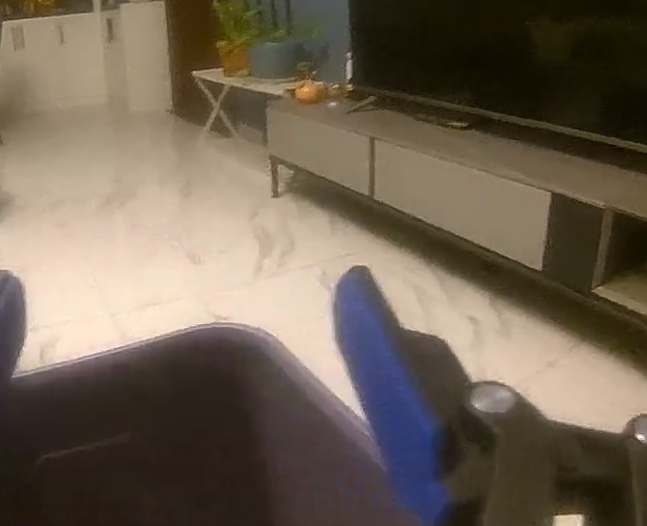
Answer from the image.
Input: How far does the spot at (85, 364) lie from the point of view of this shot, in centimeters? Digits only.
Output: 30.6
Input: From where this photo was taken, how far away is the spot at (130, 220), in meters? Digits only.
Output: 2.118
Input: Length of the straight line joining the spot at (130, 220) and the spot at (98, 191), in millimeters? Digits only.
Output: 445
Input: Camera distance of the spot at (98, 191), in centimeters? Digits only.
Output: 244.3
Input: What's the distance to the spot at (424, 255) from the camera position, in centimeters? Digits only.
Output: 176.0
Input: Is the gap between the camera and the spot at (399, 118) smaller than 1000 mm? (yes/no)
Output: no
